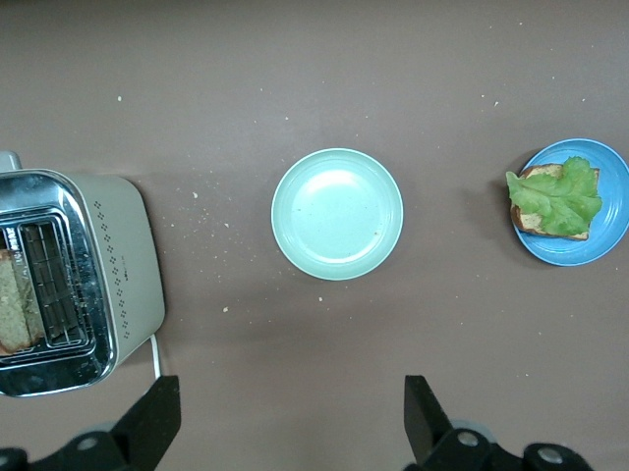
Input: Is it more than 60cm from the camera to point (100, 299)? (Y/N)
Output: N
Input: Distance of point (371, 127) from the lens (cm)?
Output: 58.1cm or so.
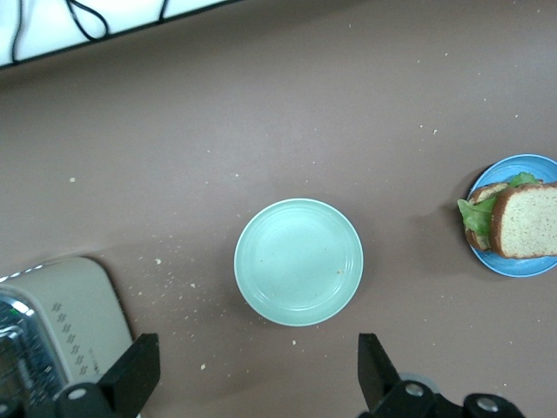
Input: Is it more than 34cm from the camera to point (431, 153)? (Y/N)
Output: Y
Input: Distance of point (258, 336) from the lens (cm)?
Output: 54.3cm or so.
